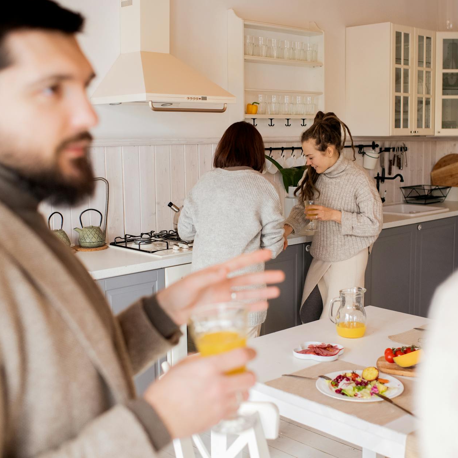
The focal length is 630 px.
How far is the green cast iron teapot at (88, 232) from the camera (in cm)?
322.5
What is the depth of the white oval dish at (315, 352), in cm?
195.0
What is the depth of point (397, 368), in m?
1.820
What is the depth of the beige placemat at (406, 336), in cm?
215.8
